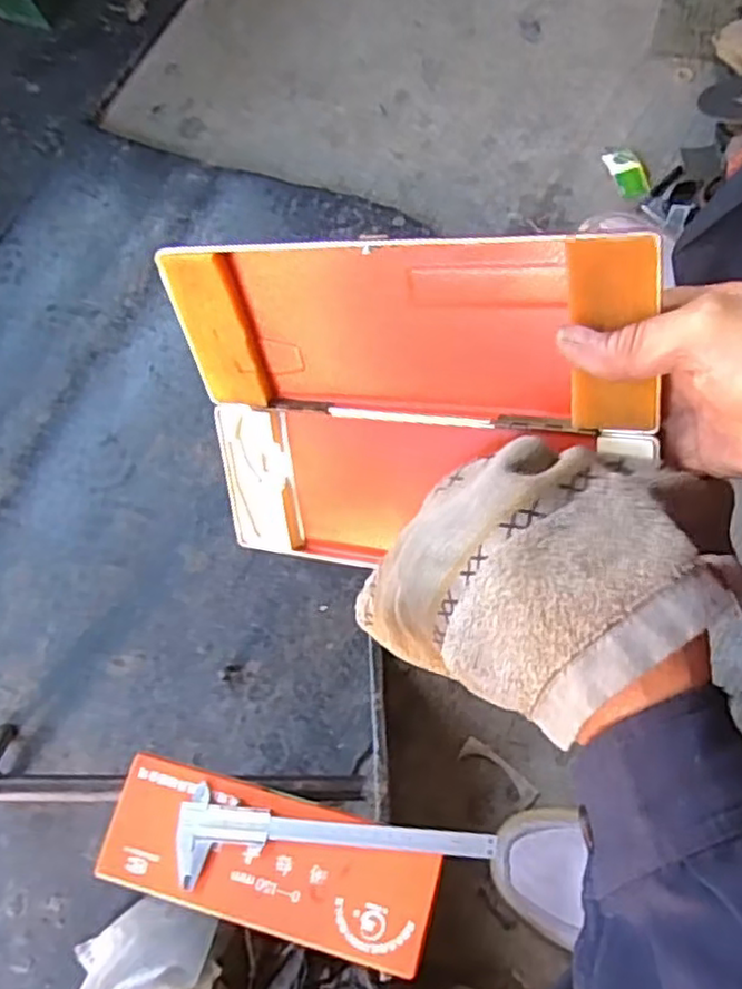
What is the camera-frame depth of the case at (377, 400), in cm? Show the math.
Edges: (164, 289), (661, 271)
Physical size across the line of sight ≈ 24.6 cm
Size in pixels = √((661 − 164)² + (289 − 271)²) = 497 px
Focal length ≈ 780 px
Distance from the camera = focal length × physical size ÷ size in pixels = 780 × 24.6 ÷ 497 = 38.6 cm
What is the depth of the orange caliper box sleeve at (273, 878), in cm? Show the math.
Edges: (114, 810), (431, 916)
Physical size across the line of sight ≈ 23.9 cm
Size in pixels = √((431 − 114)² + (916 − 810)²) = 334 px
Distance from the camera = focal length × physical size ÷ size in pixels = 780 × 23.9 ÷ 334 = 55.8 cm
